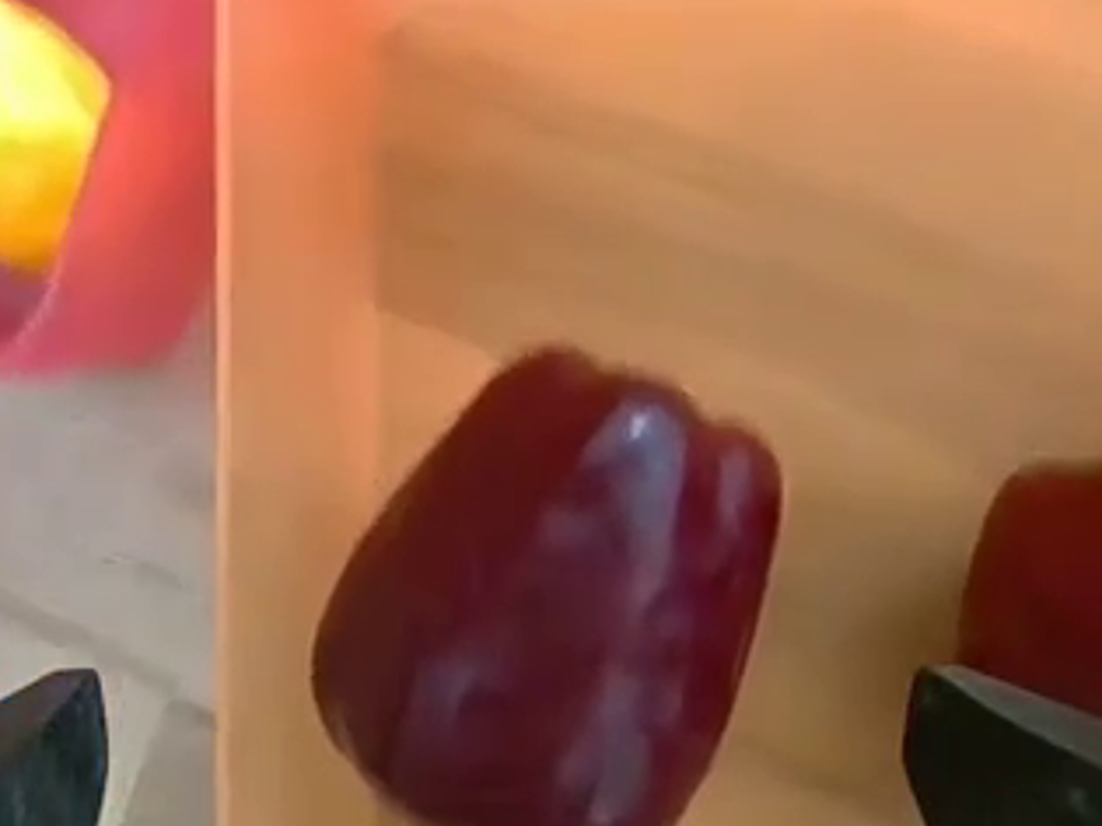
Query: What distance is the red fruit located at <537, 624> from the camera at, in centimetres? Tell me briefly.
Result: It's 16.6 cm away.
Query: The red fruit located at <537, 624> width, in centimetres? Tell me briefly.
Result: About 6.3 cm, judging by the image.
